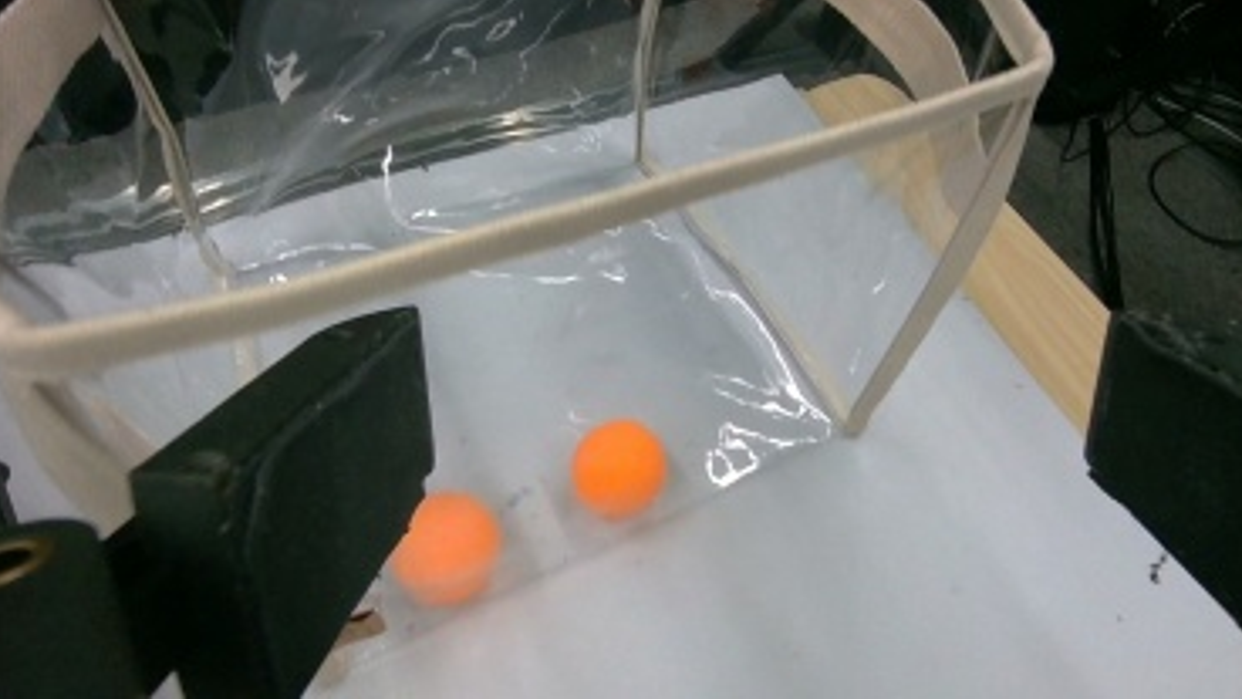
Width across the orange ball at pixel (615, 467), please. Tell me briefly.
About 4.2 centimeters, judging by the image.

